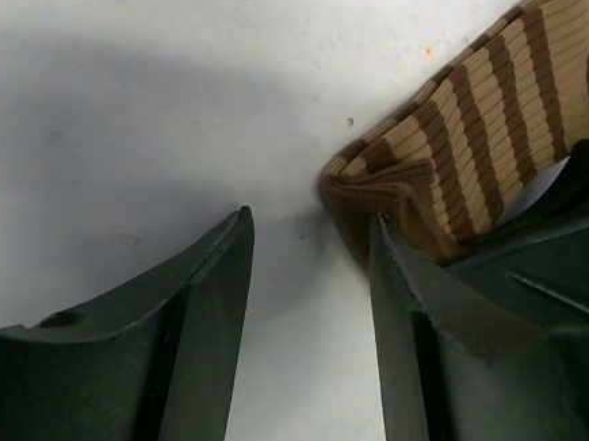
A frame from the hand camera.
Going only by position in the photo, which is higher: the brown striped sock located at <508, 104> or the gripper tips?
the brown striped sock located at <508, 104>
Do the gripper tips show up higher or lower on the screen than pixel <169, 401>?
higher
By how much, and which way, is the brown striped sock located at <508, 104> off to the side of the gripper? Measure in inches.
3.1 to the right
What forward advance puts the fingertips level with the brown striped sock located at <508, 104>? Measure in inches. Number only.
2.9
